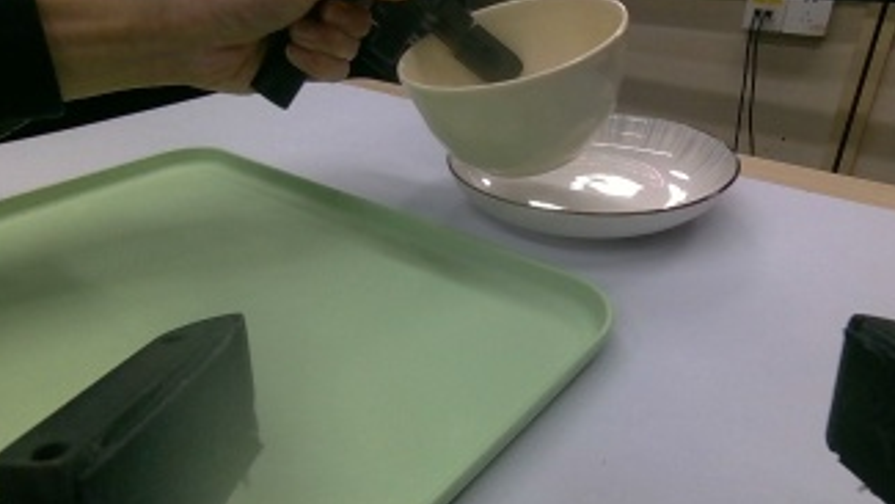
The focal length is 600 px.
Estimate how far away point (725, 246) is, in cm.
33.6
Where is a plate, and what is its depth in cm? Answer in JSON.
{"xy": [651, 174], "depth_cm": 40.6}
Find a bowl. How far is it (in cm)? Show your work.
Location: (519, 122)
Edge pixels: (434, 132), (624, 32)
Apparent size = sqrt((624 - 434)**2 + (132 - 32)**2) = 215 px
Physical size ~ 10.4 cm
Depth = focal length * physical size / apparent size = 600 * 10.4 / 215 = 29.0 cm
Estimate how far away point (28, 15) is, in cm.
26.6
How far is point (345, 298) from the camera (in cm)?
29.5
